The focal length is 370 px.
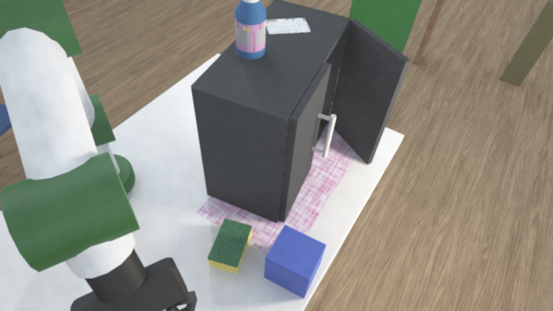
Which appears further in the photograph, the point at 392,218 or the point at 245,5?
the point at 392,218

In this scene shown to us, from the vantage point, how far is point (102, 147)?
0.74 metres

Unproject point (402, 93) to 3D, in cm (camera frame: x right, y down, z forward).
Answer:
(89.5, -44.2, 263.0)

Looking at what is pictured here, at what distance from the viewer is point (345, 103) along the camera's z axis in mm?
912

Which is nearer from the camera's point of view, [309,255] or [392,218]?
[309,255]

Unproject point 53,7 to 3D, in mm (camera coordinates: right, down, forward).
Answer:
(-255, -169, 422)

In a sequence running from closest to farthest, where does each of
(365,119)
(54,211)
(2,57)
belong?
(54,211)
(2,57)
(365,119)

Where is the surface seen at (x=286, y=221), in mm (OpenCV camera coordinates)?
(22, 145, 806)

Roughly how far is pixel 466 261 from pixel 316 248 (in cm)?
145.0

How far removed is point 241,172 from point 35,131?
1.266 ft

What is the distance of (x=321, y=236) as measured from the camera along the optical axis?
0.79 meters

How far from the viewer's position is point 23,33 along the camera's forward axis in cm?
41.1

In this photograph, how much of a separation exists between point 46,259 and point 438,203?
1993 millimetres

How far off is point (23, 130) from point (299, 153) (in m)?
0.42

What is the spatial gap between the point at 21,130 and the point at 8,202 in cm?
8.1

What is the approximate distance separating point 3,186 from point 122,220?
6.582 ft

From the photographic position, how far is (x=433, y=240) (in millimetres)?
1864

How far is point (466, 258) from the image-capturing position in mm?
1809

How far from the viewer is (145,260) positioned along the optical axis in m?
0.73

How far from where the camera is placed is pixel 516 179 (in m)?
2.16

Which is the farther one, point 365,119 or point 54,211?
point 365,119

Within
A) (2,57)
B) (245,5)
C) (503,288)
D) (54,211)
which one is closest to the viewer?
(54,211)

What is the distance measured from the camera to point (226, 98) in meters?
0.60
